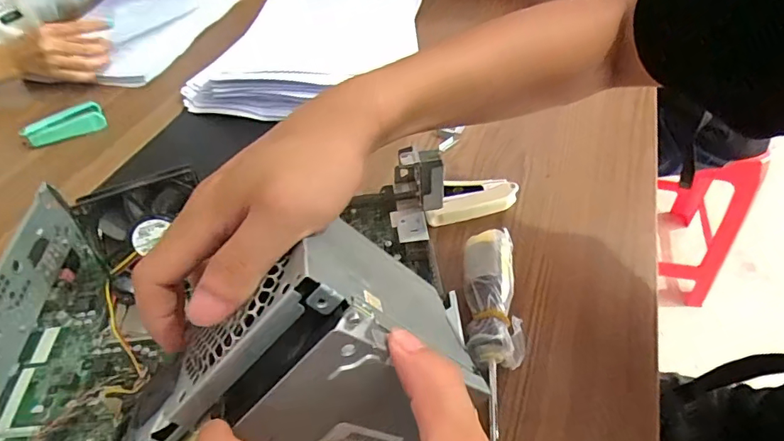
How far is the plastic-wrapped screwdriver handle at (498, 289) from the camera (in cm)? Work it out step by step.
Edges: (493, 228), (502, 366)
Physical span: about 10.9 cm
Apparent span = sqrt((502 - 493)^2 + (366 - 228)^2) = 138 px
Focal length: about 480 px
Depth = focal length * physical span / apparent span = 480 * 10.9 / 138 = 37.9 cm
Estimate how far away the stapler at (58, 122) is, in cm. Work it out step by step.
Edges: (22, 137), (103, 110)
Physical span: about 10.4 cm
Apparent span = sqrt((103 - 22)^2 + (137 - 110)^2) = 85 px
Depth = focal length * physical span / apparent span = 480 * 10.4 / 85 = 58.7 cm
